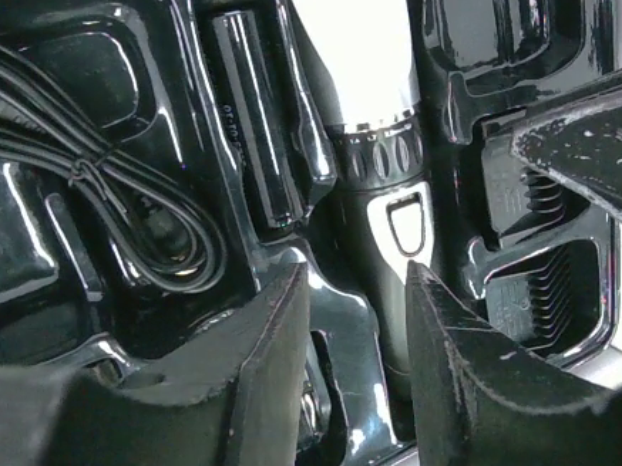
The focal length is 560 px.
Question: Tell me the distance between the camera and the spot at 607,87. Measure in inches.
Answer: 6.1

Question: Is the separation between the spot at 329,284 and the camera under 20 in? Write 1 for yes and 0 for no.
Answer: 1

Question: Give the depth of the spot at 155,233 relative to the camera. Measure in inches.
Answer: 7.1

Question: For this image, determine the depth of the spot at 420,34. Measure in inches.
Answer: 7.1

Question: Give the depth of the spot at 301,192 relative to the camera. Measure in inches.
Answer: 6.9

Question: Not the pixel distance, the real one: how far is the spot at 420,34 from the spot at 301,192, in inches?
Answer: 2.6

